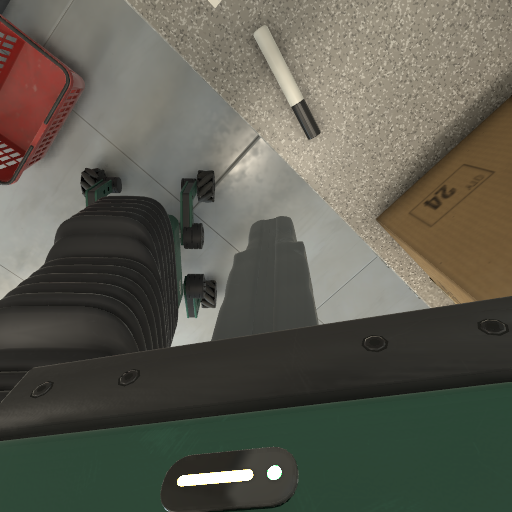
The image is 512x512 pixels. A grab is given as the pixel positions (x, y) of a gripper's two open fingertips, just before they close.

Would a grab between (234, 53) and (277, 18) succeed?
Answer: No

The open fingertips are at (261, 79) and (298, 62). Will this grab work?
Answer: Yes

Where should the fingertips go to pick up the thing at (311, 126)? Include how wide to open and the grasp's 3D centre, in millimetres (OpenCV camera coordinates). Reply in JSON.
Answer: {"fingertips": [[273, 95], [302, 76]], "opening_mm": 40, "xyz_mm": [39, -205, 424]}

